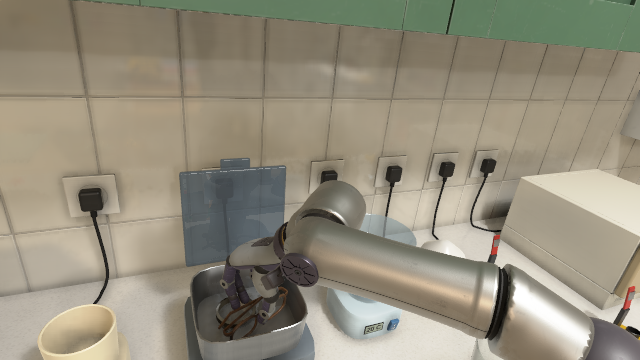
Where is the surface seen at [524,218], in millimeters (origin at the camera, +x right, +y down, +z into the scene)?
(555, 104, 992)

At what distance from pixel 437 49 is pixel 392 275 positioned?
66.3cm

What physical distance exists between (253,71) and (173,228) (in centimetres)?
37.2

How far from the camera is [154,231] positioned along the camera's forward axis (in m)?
0.769

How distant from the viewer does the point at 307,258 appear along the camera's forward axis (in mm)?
372

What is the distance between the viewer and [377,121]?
0.866 meters

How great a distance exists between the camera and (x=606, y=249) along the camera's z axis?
2.655ft

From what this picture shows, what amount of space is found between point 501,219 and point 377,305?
27.45 inches

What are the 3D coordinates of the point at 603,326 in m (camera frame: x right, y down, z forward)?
(0.245, 0.126, 0.315)

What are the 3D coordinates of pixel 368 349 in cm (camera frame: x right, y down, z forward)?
(8.9, 31.1, 67.1)

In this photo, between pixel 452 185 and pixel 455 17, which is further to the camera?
pixel 452 185

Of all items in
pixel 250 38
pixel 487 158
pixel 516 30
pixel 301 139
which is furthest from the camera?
pixel 487 158

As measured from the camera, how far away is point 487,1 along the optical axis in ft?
1.604

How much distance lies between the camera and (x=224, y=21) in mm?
653

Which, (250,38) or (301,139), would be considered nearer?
(250,38)

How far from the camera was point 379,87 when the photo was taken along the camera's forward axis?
32.65 inches

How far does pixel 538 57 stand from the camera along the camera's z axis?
975mm

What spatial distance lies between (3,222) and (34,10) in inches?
14.68

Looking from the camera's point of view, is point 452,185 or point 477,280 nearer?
point 477,280

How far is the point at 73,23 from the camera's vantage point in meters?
0.574

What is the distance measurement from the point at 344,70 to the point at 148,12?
15.01 inches

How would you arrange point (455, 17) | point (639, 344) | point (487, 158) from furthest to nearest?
point (487, 158) → point (455, 17) → point (639, 344)

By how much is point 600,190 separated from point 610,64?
42.3cm
